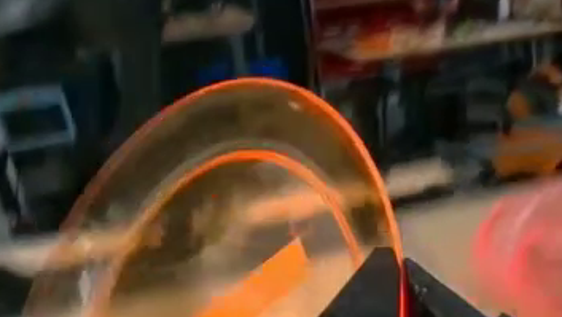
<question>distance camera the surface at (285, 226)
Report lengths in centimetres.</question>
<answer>14.9 cm</answer>
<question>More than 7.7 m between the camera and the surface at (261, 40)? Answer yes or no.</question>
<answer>no</answer>
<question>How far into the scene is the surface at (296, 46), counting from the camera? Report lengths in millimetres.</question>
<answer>3782 mm</answer>
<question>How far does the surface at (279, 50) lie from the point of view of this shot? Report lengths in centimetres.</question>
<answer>379.2 cm</answer>
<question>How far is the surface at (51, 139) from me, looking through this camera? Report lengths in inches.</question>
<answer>96.0 in</answer>
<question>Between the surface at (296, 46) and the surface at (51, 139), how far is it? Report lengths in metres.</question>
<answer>1.906 m</answer>
